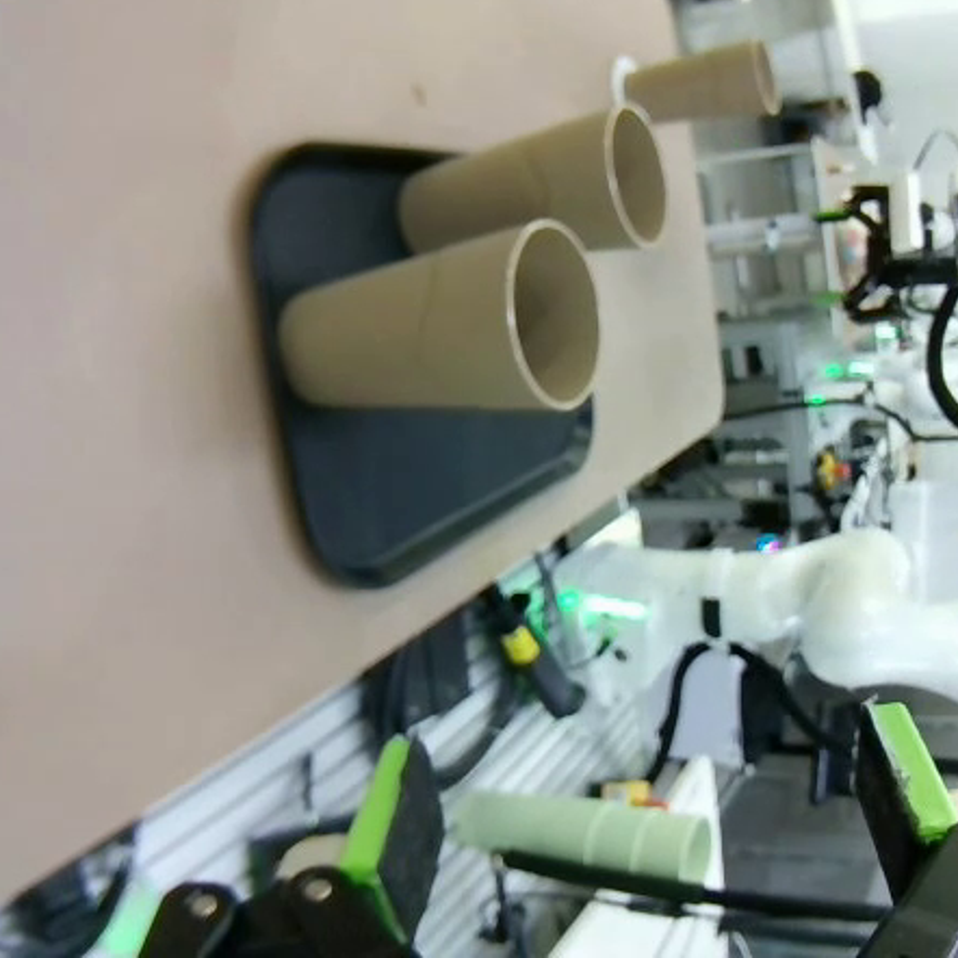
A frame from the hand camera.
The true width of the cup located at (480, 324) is 73 millimeters.
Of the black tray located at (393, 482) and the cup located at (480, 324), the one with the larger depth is the black tray.
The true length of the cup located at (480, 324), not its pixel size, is 166 millimeters.
